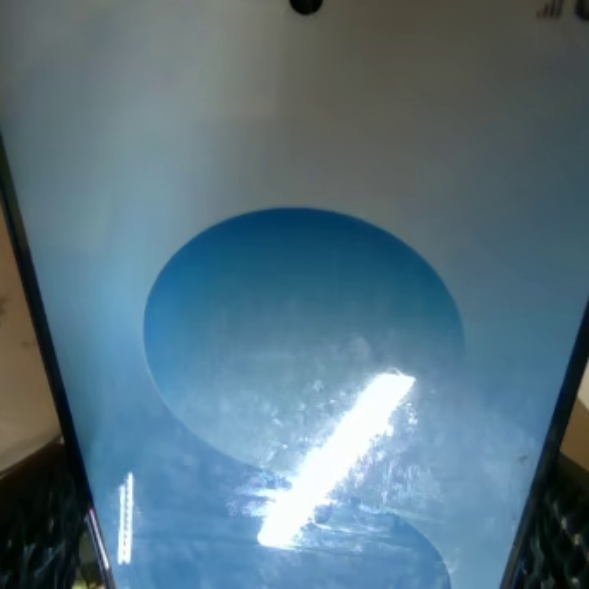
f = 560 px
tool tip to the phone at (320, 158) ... 2.2in
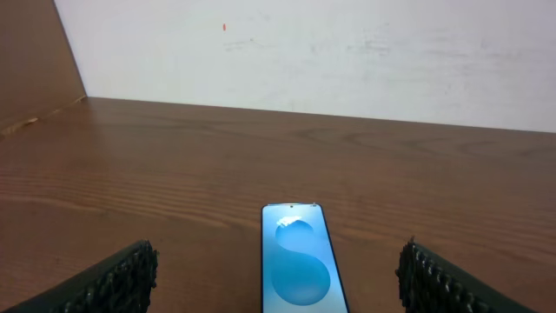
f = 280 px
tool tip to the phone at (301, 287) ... 7.2in
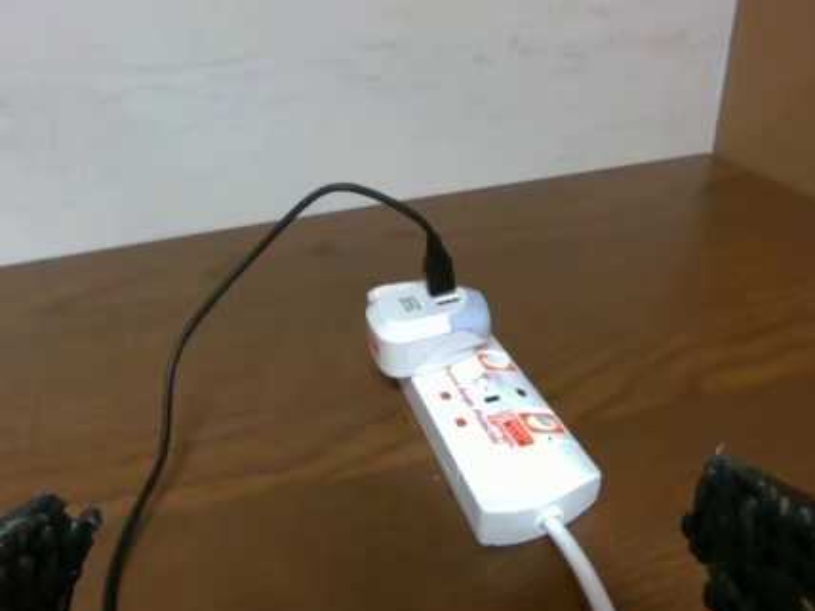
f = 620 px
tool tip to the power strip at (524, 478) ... 8.3in
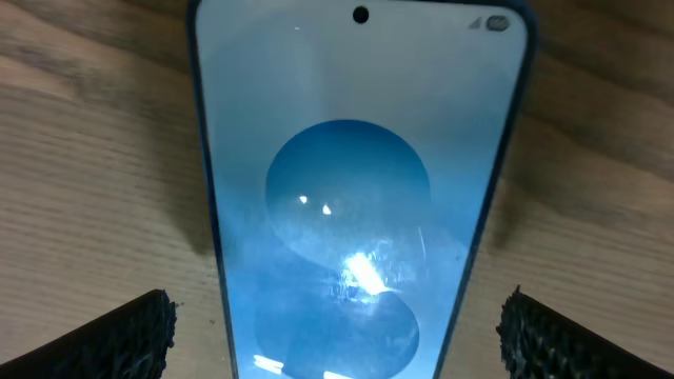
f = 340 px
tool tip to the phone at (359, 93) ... 2.3in
